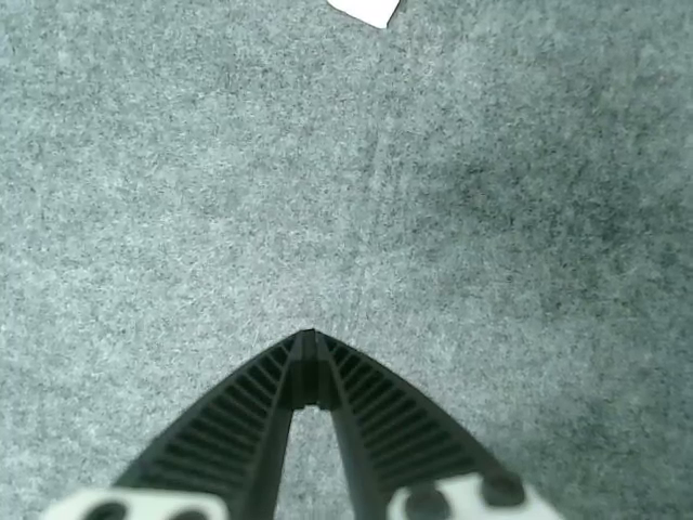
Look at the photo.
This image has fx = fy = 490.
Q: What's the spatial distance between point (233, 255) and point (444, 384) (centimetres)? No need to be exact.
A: Approximately 11 centimetres
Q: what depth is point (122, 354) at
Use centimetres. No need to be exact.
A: Approximately 23 centimetres
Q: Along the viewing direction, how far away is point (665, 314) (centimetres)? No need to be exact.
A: Approximately 20 centimetres
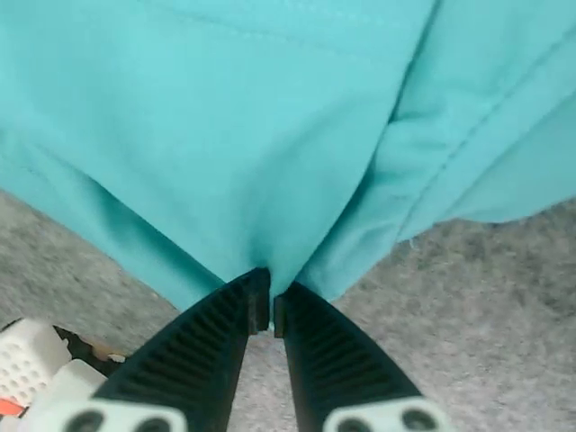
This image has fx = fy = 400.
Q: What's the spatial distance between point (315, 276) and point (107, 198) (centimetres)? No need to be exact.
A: Approximately 7 centimetres
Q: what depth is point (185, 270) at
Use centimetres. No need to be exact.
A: Approximately 14 centimetres
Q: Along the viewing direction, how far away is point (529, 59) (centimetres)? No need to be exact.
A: Approximately 9 centimetres
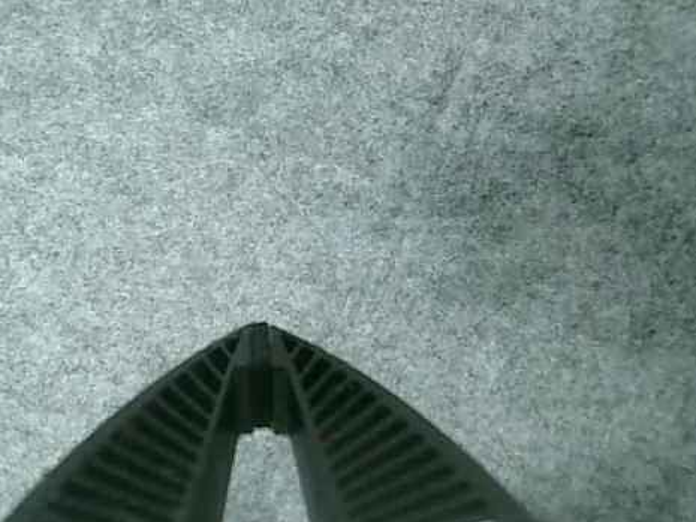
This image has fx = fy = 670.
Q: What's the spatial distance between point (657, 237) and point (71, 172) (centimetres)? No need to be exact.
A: Approximately 18 centimetres
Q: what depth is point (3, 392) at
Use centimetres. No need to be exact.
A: Approximately 22 centimetres
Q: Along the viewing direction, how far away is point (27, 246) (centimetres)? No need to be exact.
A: Approximately 22 centimetres
